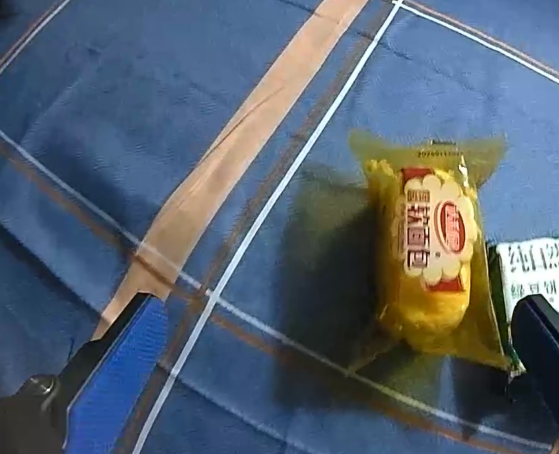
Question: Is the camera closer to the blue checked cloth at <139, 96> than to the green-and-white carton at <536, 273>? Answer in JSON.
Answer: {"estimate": false}

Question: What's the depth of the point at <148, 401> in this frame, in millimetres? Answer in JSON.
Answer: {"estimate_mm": 175}

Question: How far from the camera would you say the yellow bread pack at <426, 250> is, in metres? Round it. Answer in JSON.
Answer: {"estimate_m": 0.15}

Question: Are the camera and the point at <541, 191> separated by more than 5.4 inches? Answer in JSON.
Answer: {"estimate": true}

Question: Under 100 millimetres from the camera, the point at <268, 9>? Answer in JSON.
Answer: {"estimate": false}

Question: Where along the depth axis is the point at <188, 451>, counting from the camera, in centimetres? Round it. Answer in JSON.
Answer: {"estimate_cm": 17}

